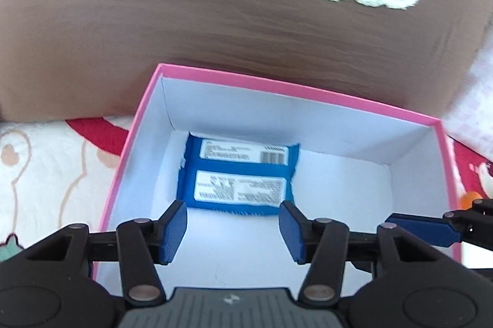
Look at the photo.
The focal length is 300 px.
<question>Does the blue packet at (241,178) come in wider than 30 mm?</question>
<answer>yep</answer>
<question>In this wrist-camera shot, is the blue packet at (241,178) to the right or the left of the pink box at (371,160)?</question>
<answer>left</answer>
